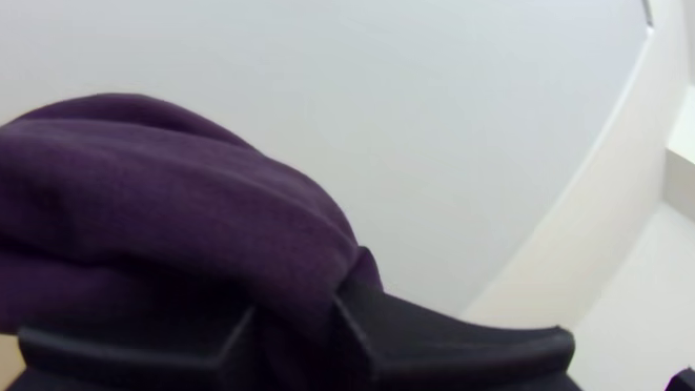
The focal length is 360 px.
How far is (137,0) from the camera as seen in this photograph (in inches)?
10.22

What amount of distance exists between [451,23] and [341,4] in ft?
0.521

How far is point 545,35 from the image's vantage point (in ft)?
1.641

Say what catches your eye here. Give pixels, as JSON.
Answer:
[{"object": "dark t-shirt", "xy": [129, 198]}]

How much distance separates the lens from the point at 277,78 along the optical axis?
357 mm

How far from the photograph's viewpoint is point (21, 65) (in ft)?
0.742

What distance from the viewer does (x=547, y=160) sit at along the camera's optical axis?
0.634 meters

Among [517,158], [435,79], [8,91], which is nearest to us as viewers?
[8,91]

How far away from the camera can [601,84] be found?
639mm

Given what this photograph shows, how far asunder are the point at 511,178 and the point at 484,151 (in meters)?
0.106

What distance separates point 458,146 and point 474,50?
0.461 feet

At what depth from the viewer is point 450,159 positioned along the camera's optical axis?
20.21 inches

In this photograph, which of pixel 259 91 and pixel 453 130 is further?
pixel 453 130

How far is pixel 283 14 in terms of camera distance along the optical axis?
330mm

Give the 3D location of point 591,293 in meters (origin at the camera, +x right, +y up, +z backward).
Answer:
(1.021, -0.403, -1.203)

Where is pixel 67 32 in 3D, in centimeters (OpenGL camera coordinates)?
(-26.0, 15.7, -23.9)

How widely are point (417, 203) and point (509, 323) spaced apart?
0.602 meters

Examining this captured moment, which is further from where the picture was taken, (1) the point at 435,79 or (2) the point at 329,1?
(1) the point at 435,79
